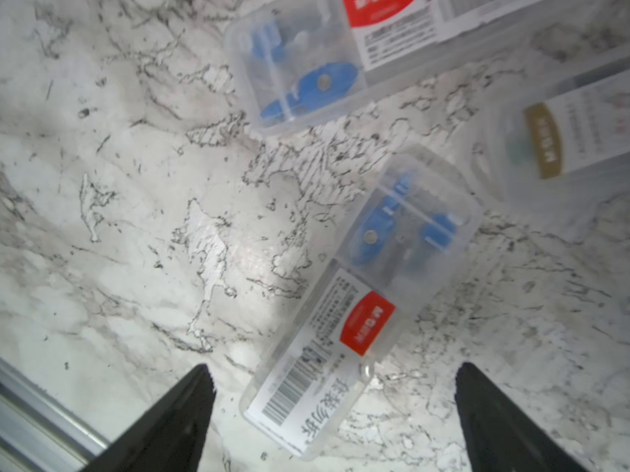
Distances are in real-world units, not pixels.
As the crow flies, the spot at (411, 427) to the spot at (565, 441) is 6.7 cm.
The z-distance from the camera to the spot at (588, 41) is 9.8 cm.
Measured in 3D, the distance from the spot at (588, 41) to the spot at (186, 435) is 18.9 cm.
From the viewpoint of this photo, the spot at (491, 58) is 10.4 cm away.
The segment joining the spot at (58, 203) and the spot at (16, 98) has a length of 5.1 cm.
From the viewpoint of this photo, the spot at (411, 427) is 13.3 cm away.
